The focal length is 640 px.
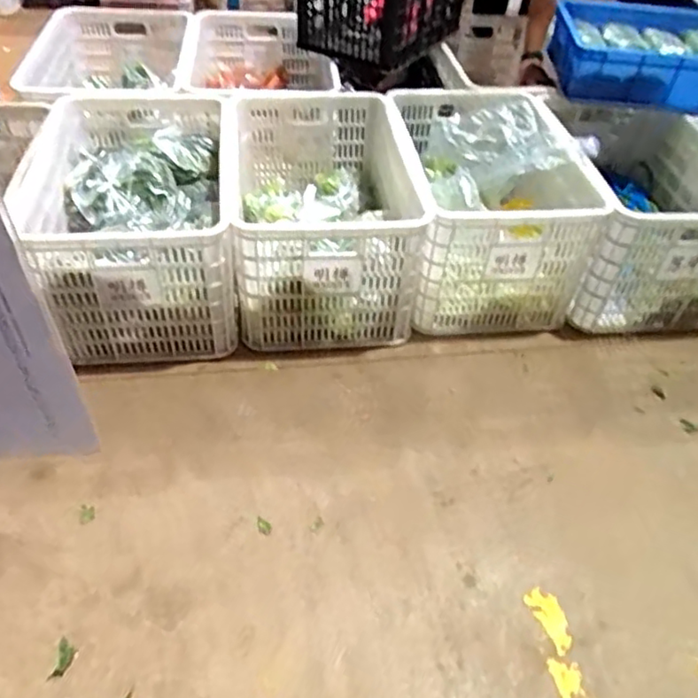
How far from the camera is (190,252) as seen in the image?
1.200 meters

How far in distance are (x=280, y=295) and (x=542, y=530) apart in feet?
2.224

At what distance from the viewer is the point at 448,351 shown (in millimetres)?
1426

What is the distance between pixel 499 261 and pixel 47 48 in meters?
1.472

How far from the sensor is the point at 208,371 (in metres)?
1.370

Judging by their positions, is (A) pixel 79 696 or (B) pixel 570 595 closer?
(A) pixel 79 696

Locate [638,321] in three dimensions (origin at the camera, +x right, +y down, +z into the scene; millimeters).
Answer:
(696, -65, 1535)

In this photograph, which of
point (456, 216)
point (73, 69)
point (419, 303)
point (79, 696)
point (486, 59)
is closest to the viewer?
point (79, 696)

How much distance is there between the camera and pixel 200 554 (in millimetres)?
1076

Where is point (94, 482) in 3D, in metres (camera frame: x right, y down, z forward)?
(-0.460, 0.241, 1.152)

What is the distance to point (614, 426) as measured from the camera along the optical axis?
1322 millimetres

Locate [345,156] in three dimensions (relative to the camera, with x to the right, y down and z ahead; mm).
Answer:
(-10, -500, 1655)

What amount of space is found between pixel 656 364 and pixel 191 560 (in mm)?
1083

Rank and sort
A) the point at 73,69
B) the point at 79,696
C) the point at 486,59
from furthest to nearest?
1. the point at 486,59
2. the point at 73,69
3. the point at 79,696

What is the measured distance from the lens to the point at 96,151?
148.5 cm

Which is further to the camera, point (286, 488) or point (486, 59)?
point (486, 59)

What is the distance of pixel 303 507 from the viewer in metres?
1.158

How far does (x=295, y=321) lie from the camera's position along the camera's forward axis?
137.1 centimetres

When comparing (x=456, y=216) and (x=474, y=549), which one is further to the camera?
(x=456, y=216)

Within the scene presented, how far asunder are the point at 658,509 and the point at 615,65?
1.146m

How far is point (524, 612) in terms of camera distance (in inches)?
41.89

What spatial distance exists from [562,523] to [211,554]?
630 mm

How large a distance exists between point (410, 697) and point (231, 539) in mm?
382
